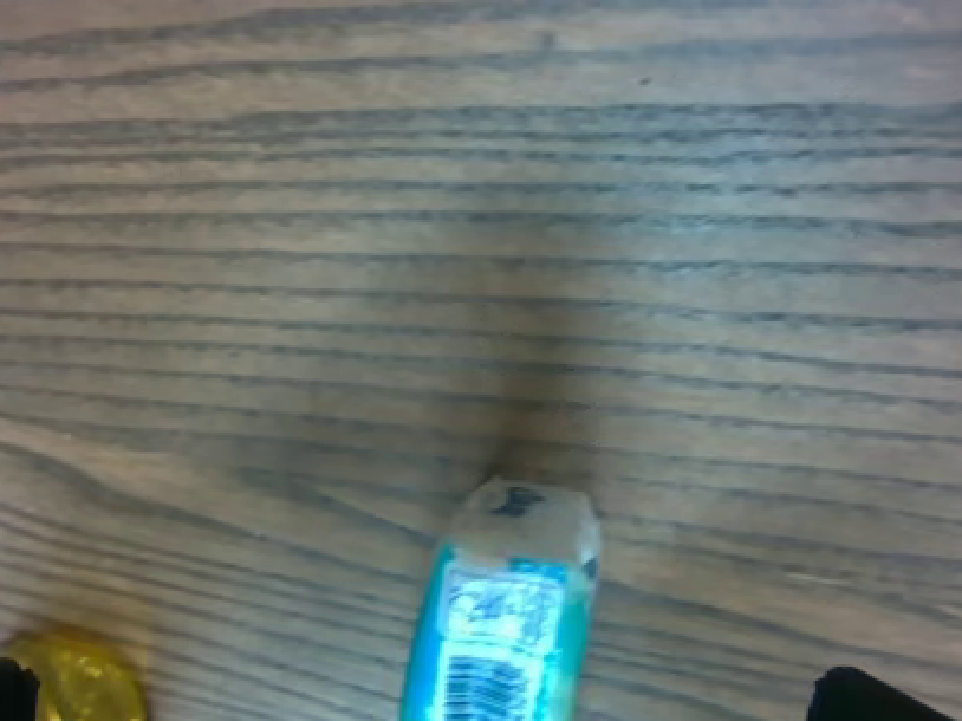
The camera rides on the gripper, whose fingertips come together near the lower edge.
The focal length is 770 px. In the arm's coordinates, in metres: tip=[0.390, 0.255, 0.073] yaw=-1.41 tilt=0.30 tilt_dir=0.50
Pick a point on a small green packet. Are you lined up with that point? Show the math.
Small green packet: pixel (499, 646)
Where the gripper would land: (459, 620)
Error right in the image: about 0.006 m
Error up in the image: about -0.004 m
Image right, in the arm's axes = (cos(yaw), sin(yaw)) = (cos(-1.41), sin(-1.41)) = (0.160, -0.987)
Image up, in the arm's axes = (-sin(yaw), cos(yaw)) = (0.987, 0.160)
Move = error right * image right + error up * image up = 0.006 * (0.160, -0.987) + (-0.004) * (0.987, 0.160) = (-0.003, -0.007) m
Goal = tip + move = (0.390, 0.255) + (-0.003, -0.007) = (0.387, 0.248) m
Distance to move = sqrt((-0.003)^2 + (-0.007)^2) = 0.008 m
Lined up (within 0.02 m)? 0.008 < 0.02, so yes
